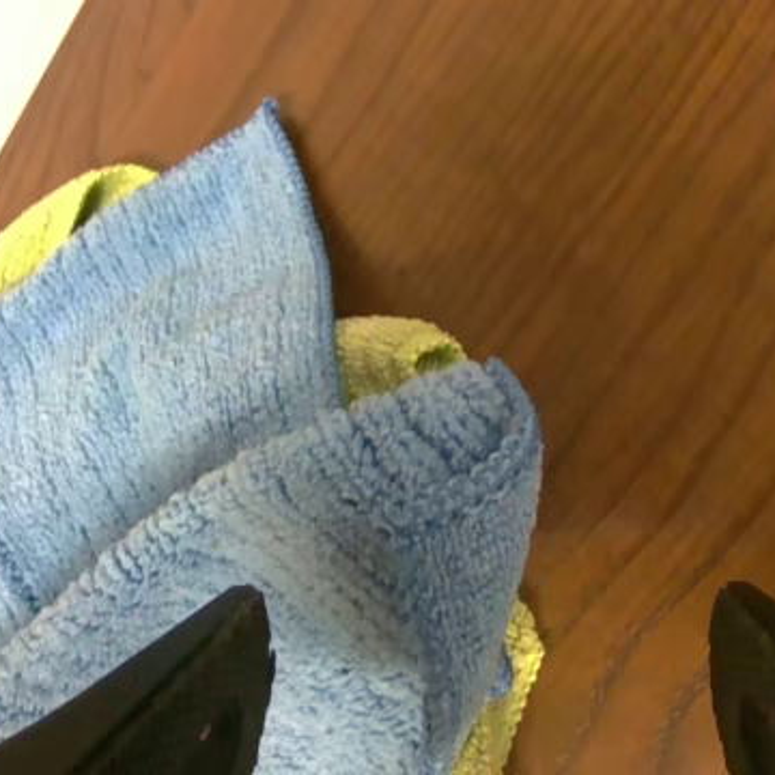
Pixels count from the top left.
Find: distance between gripper tips and the yellow-green cloth at (392, 347). (Unit: mm) A rough figure will do. Just the number.
63
